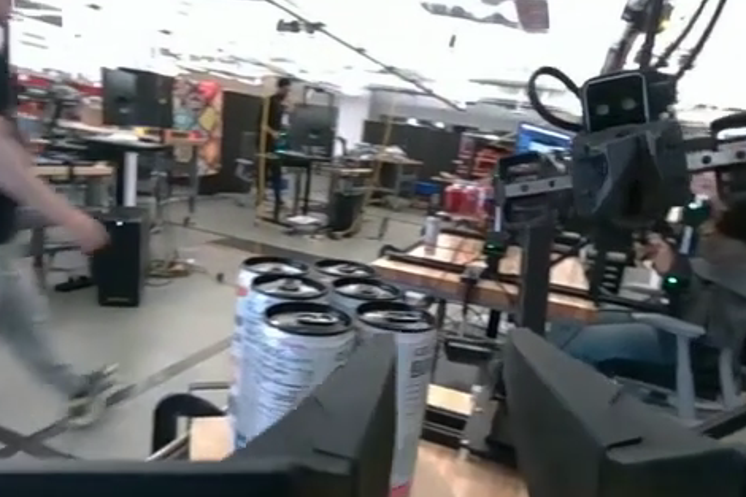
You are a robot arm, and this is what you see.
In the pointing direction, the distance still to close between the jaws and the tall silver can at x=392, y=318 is eight inches.
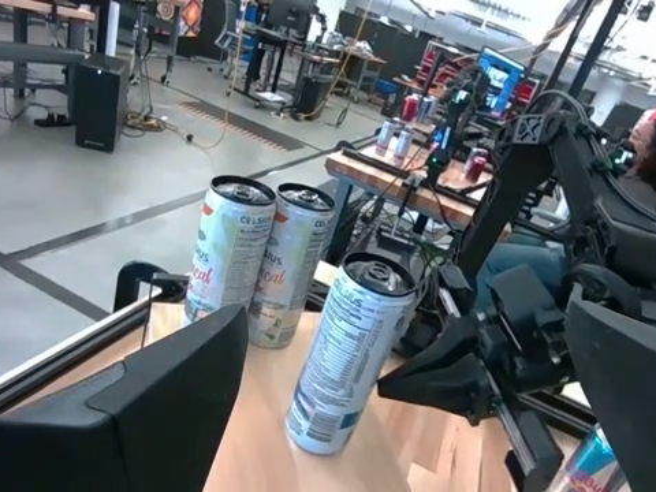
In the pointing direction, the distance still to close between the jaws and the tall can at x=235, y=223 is nine inches.
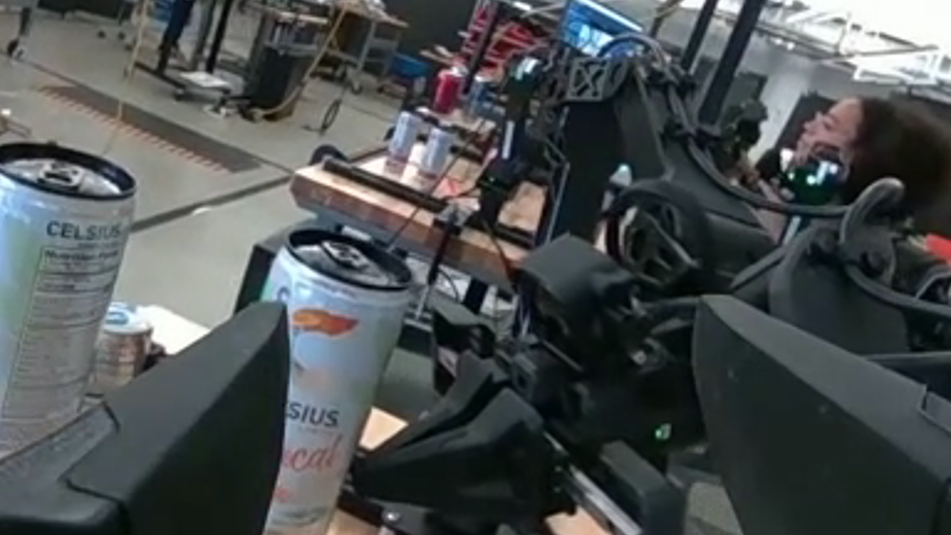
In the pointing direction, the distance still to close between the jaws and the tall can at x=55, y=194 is seven inches.
